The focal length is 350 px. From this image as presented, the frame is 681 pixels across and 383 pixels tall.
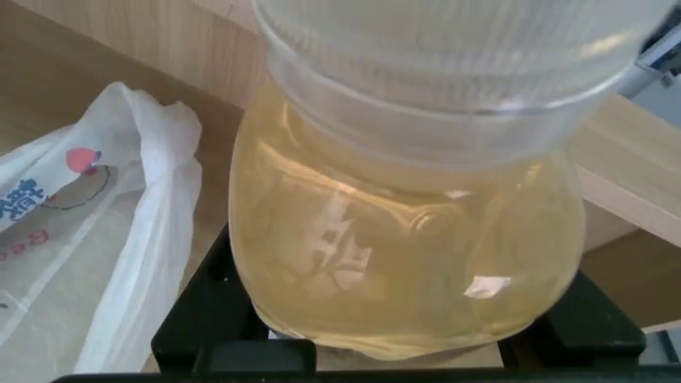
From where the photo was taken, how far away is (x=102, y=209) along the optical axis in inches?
15.19

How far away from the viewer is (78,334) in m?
0.319

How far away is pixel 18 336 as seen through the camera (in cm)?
30.4

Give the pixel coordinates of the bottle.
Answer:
(410, 230)

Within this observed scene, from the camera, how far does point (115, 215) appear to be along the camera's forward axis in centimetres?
38.7

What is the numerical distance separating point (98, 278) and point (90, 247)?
1.39 inches

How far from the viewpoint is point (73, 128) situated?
36.0 centimetres

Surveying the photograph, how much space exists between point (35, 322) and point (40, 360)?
1.32 inches

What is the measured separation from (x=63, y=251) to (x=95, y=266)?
0.112 ft

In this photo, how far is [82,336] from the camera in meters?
0.319

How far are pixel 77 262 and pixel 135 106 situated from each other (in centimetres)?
17.4

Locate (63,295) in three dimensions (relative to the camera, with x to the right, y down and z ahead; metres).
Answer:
(-0.264, 0.101, 0.331)

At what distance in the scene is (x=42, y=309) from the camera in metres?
0.320

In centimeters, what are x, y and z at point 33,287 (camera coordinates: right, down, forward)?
(-28.7, 9.2, 32.5)

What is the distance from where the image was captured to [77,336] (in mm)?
318
